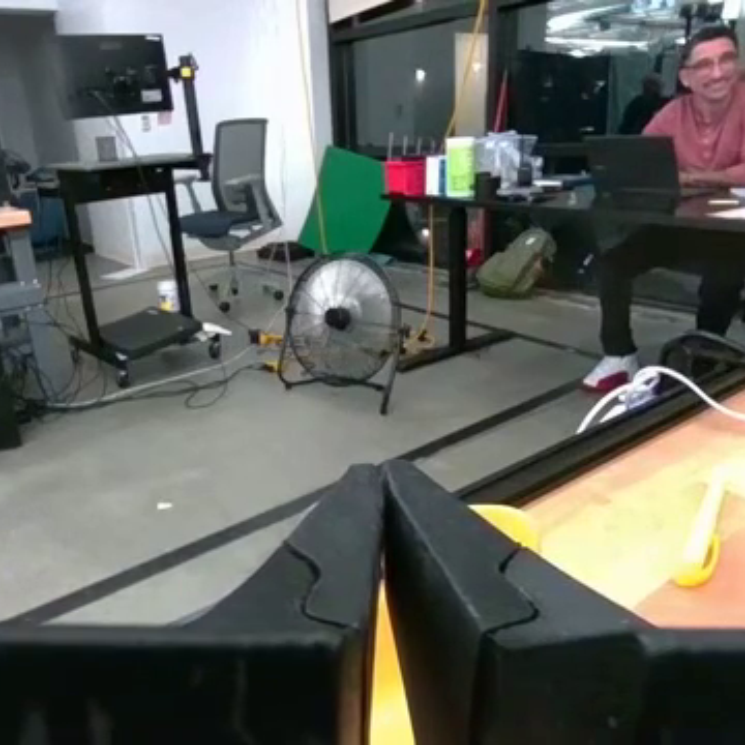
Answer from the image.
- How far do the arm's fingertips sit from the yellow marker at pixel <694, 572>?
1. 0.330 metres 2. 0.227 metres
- 1
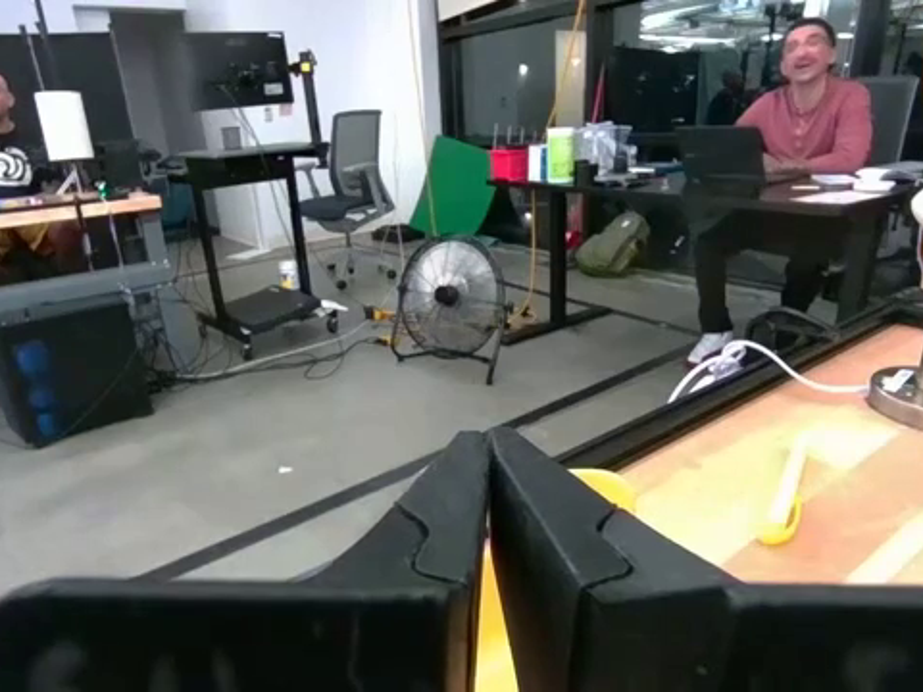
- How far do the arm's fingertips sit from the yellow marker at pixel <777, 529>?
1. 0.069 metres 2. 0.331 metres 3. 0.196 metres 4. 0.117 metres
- 2
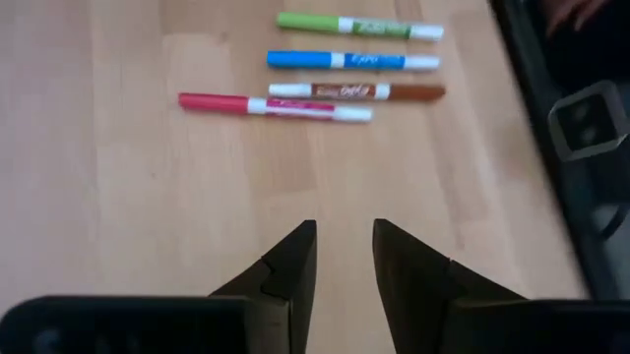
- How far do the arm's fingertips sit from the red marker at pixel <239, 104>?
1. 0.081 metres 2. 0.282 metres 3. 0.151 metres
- 3
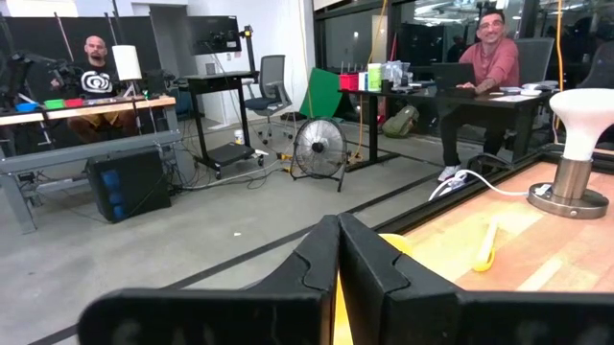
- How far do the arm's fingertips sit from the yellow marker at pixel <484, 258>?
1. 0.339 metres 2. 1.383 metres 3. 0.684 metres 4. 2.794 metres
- 1
